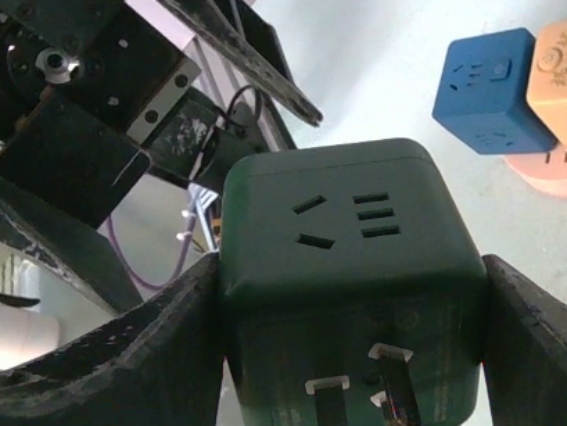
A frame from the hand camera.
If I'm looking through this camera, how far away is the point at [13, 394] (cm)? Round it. I'd estimate 7 cm.
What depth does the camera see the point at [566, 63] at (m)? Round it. The point at [566, 63] sits about 0.32 m away.
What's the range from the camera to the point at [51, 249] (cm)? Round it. Roughly 21 cm.
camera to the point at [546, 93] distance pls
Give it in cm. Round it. I'd estimate 32 cm.
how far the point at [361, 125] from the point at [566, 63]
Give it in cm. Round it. Roughly 25 cm.
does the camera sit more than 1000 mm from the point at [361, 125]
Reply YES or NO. NO
